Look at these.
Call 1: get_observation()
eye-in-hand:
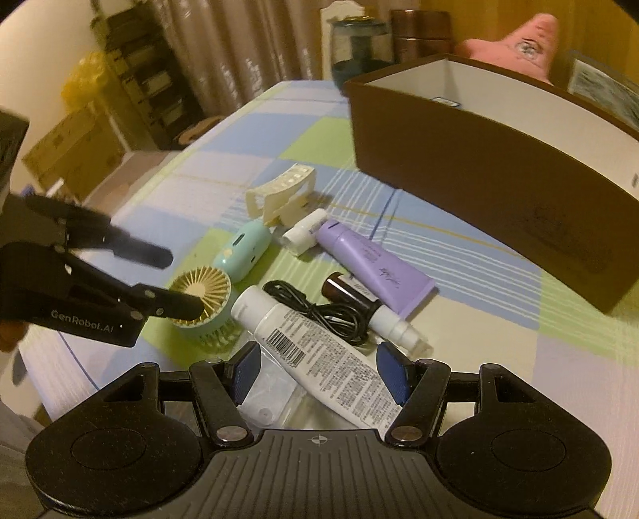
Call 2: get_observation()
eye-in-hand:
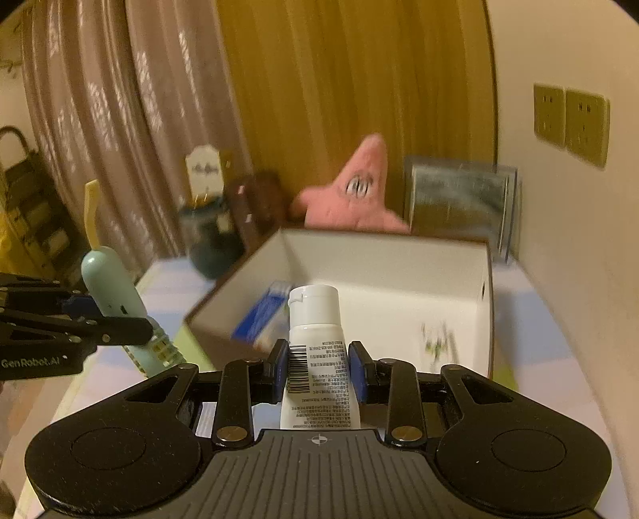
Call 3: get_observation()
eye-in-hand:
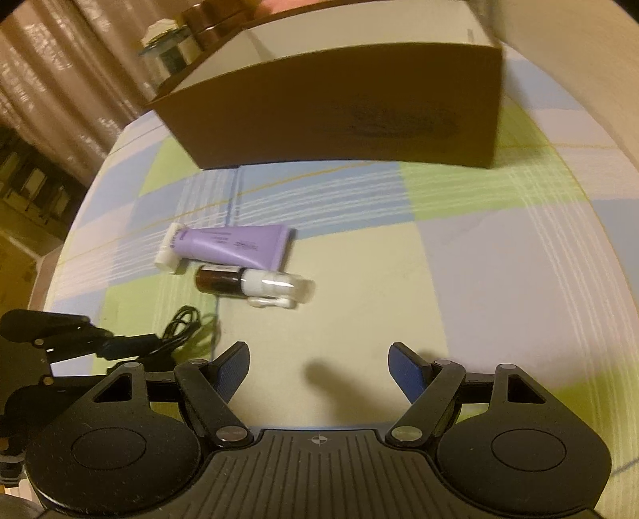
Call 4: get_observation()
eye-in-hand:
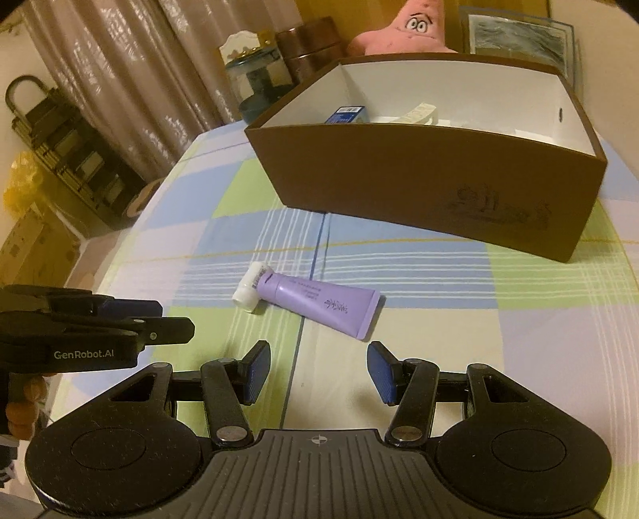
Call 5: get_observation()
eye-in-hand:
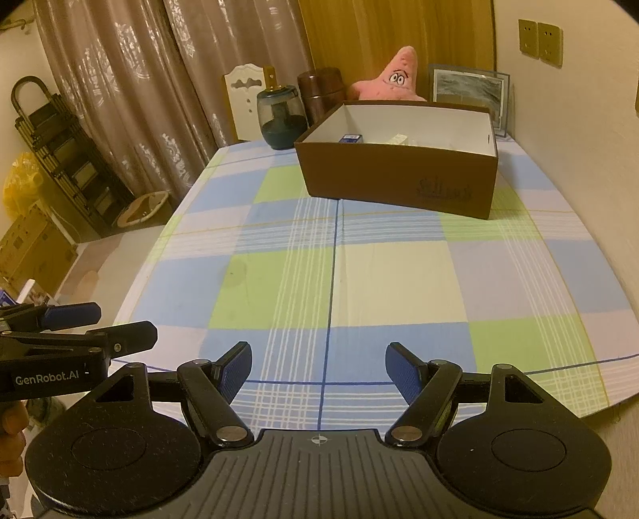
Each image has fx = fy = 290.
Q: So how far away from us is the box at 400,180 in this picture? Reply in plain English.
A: 458 millimetres, roughly.
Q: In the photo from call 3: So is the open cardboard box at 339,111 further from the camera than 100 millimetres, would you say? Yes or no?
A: yes
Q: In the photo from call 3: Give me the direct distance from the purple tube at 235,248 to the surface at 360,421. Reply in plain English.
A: Roughly 165 millimetres in a straight line.
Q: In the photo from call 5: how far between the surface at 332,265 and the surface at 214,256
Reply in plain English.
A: Roughly 220 millimetres in a straight line.
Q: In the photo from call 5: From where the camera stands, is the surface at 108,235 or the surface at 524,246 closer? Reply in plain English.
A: The surface at 524,246 sits closer.
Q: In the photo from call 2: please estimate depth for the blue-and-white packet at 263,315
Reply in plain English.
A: 401 millimetres from the camera.
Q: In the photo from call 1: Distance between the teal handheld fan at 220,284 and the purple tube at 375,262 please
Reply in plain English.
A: It comes to 127 millimetres.
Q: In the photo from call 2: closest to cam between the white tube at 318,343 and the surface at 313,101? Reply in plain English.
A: The white tube at 318,343 sits closer.
